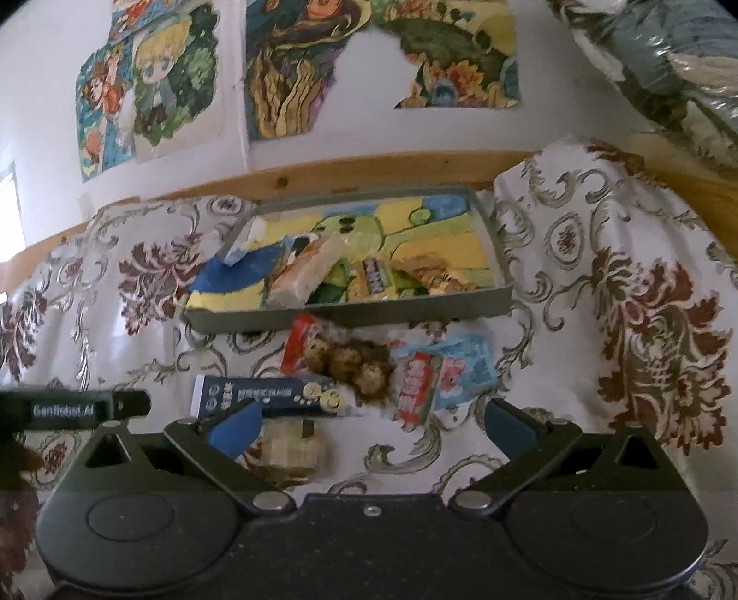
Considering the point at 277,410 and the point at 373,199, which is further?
the point at 373,199

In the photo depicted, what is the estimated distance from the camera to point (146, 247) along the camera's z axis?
428 millimetres

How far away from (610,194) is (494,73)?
0.393 m

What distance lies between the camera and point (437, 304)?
322 millimetres

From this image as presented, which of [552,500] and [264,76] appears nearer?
[552,500]

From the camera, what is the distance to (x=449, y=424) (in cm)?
26.5

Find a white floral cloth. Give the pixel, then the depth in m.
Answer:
(623, 300), 0.215 m

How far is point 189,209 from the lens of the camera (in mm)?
487

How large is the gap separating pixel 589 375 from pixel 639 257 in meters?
0.112

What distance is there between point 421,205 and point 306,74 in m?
0.356

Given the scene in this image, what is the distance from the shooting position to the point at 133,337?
35.3cm

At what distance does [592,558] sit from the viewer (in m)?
0.035

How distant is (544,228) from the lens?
1.238ft

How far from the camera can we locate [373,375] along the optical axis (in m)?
0.294

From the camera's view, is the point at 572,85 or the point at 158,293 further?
the point at 572,85

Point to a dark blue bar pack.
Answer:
(272,396)

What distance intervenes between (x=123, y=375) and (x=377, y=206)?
42.3 centimetres

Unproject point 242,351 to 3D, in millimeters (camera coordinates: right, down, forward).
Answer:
(-136, 34, 342)

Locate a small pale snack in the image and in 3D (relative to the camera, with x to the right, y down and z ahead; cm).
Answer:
(288, 450), at (-6.3, 9.9, 24.2)

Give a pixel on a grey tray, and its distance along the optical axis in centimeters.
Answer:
[351,313], 33.1 centimeters

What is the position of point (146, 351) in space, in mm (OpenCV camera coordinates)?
(-268, 39, 344)
